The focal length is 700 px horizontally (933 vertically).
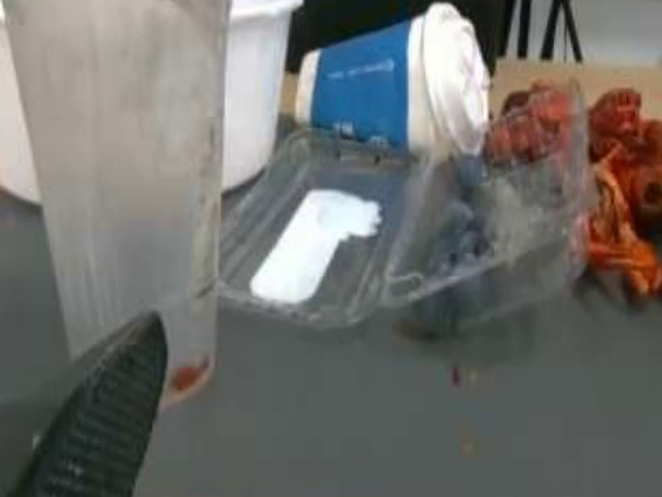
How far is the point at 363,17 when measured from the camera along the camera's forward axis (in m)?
0.706

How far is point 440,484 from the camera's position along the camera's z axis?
9.83 inches

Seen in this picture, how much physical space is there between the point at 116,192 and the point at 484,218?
21.4cm

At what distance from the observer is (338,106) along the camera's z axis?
515 millimetres

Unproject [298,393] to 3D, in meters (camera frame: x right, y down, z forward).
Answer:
(-0.013, 0.046, 0.292)

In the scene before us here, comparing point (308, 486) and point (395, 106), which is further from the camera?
point (395, 106)

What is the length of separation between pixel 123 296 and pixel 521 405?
6.38 inches

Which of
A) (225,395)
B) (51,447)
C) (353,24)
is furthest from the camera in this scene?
(353,24)

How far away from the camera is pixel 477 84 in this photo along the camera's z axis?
50.7 centimetres

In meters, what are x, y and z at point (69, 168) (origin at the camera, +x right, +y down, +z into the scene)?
(-0.092, -0.021, 0.252)

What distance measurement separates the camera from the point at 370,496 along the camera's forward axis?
0.246 meters

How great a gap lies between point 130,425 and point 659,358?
0.271 m

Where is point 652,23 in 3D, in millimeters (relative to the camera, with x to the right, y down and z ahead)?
(1340, -703, 2767)

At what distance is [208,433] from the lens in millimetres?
273

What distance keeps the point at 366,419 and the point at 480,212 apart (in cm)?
15.2

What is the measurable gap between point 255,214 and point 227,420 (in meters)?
0.163

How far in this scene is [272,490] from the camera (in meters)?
0.249

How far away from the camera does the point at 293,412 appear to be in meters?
0.282

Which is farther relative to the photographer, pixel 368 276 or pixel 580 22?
pixel 580 22

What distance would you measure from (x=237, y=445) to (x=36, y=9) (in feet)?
0.438

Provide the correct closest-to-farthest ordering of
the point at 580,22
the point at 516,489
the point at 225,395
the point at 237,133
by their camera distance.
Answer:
the point at 516,489 < the point at 225,395 < the point at 237,133 < the point at 580,22

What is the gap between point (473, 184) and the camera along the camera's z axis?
17.70 inches

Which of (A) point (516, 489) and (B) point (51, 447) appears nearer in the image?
(B) point (51, 447)
